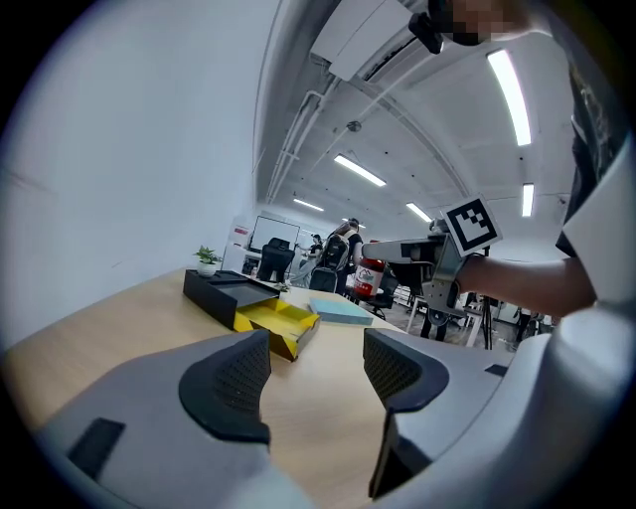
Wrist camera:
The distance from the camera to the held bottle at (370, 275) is 234 millimetres.
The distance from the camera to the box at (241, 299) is 365 millimetres.
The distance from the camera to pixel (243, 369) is 62 millimetres.
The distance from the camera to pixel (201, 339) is 238 millimetres.
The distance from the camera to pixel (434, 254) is 174 millimetres.
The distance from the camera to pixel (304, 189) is 5374 millimetres.
